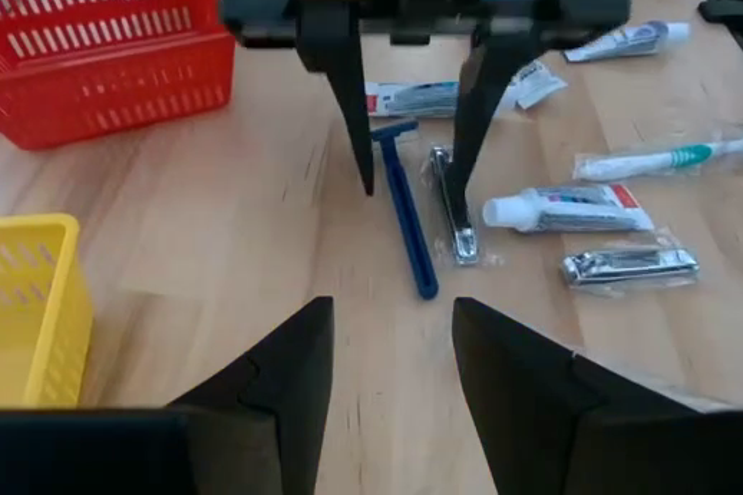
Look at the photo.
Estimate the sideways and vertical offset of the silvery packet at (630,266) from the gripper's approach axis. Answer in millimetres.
Move 134 millimetres to the right and 39 millimetres down.

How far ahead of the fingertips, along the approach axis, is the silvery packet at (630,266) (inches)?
It's 5.0 inches.

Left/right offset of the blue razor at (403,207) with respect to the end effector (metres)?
0.017 metres to the right, more or less.

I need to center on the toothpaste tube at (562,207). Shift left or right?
Right.

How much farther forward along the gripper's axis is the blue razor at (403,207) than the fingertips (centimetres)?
Close to 15.7 centimetres.

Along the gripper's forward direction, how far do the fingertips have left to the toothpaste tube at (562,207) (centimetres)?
14.4 centimetres.

